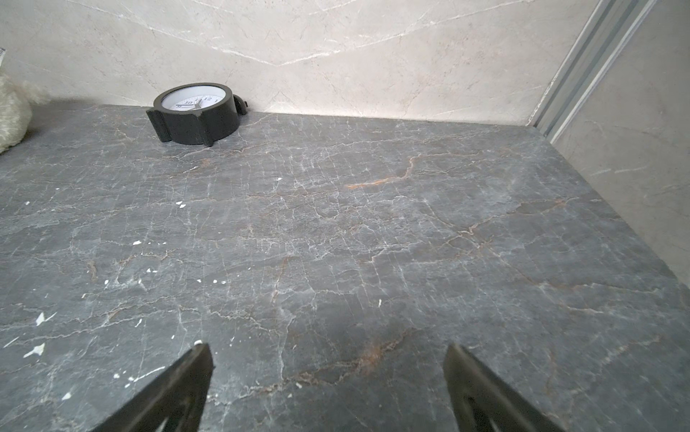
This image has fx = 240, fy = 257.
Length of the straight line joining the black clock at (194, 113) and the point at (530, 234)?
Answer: ~397mm
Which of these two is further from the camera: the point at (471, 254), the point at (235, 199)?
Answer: the point at (235, 199)
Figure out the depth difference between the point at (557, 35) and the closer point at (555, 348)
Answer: Roughly 154mm.
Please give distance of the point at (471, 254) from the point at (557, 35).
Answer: That's roughly 329mm.
